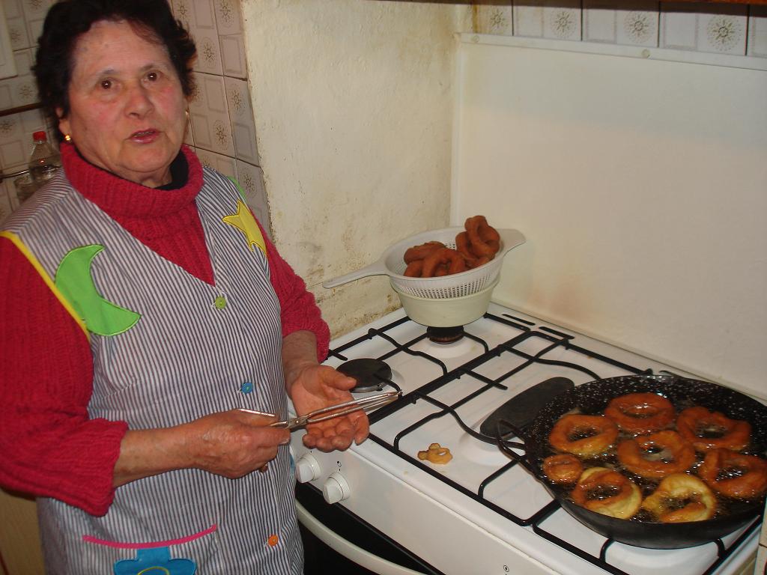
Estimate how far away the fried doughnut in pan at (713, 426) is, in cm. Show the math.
Endpoints: (676, 420), (749, 443)
Actual span ≈ 10.5 cm
Apparent span = √((749 − 676)² + (443 − 420)²) = 77 px
Focal length ≈ 710 px
Distance from the camera = focal length × actual span ÷ apparent span = 710 × 10.5 ÷ 77 = 96.8 cm
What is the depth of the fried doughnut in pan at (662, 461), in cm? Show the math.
Endpoints: (621, 465), (693, 447)
Actual span ≈ 9.9 cm
Apparent span = √((693 − 621)² + (465 − 447)²) = 74 px
Distance from the camera = focal length × actual span ÷ apparent span = 710 × 9.9 ÷ 74 = 95.0 cm
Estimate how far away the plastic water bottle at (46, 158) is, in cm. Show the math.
Endpoints: (45, 132), (38, 185)
Actual span ≈ 12.1 cm
Apparent span = √((45 − 38)² + (185 − 132)²) = 53 px
Distance from the camera = focal length × actual span ÷ apparent span = 710 × 12.1 ÷ 53 = 162.1 cm
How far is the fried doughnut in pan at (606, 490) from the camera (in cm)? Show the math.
Endpoints: (578, 479), (639, 509)
Actual span ≈ 8.4 cm
Apparent span = √((639 − 578)² + (509 − 479)²) = 68 px
Distance from the camera = focal length × actual span ÷ apparent span = 710 × 8.4 ÷ 68 = 87.7 cm
